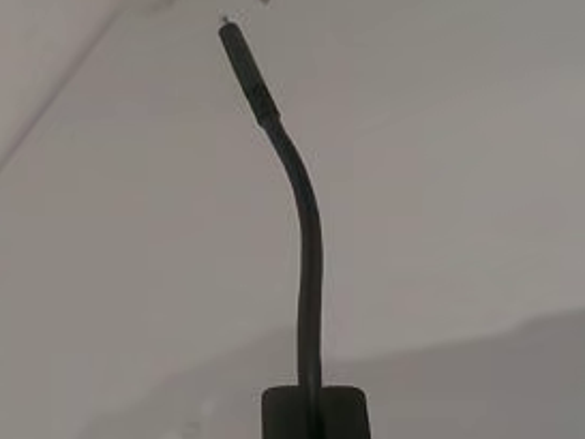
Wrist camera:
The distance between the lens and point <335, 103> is 54.9 centimetres.
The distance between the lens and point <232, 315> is 41.2 centimetres.
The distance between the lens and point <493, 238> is 40.6 centimetres.
